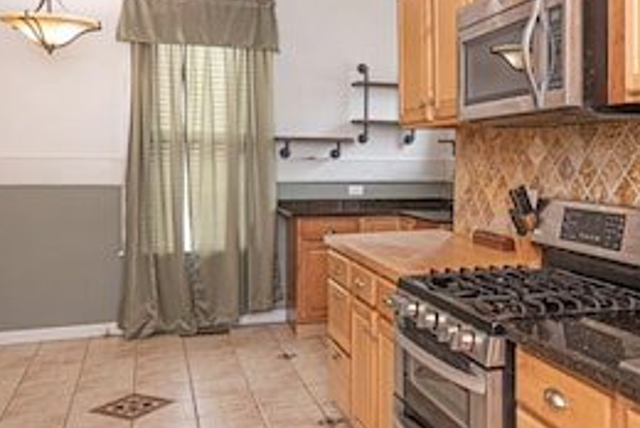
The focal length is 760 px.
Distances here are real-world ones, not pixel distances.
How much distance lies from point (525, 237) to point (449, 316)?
3.08 ft

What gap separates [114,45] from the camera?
545 centimetres

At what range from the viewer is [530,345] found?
5.64 feet

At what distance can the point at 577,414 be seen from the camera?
1.56 metres

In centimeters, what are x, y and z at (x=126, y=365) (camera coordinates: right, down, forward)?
(-109, 87, 487)

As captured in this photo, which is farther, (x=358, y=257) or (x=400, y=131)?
(x=400, y=131)

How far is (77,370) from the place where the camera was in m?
4.81

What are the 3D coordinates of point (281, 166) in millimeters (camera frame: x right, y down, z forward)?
(-257, -376, 5884)

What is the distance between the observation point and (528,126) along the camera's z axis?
2909 mm

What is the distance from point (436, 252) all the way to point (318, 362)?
176 centimetres

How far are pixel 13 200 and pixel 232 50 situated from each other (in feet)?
5.61

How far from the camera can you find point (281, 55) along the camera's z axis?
5740 millimetres

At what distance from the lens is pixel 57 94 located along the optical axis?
543 centimetres

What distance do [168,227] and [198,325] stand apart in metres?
0.71

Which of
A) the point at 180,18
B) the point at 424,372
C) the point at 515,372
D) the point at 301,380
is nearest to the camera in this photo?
the point at 515,372

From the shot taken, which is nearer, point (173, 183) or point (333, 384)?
point (333, 384)

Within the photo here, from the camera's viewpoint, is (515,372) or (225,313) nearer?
(515,372)

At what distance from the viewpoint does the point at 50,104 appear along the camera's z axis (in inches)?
213

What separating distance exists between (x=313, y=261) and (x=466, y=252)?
7.42 ft

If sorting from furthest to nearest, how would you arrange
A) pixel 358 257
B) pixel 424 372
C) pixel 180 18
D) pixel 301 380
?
pixel 180 18 > pixel 301 380 > pixel 358 257 > pixel 424 372

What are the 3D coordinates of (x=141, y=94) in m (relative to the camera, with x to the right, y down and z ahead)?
(-1.15, -0.82, 5.33)

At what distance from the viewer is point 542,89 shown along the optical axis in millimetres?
2093

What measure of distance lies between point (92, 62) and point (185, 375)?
2.24 meters
